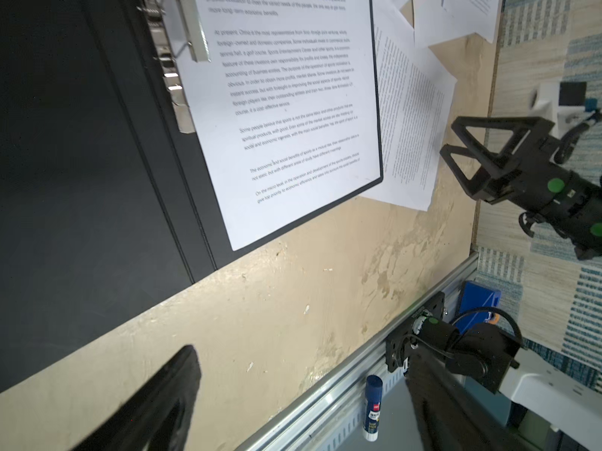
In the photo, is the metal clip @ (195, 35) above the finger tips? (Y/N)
Y.
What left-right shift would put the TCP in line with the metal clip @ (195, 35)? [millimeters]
Looks like 68 mm left.
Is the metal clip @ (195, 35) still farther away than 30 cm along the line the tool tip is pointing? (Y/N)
N
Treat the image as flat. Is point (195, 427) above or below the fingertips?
In the image, point (195, 427) is below the fingertips.
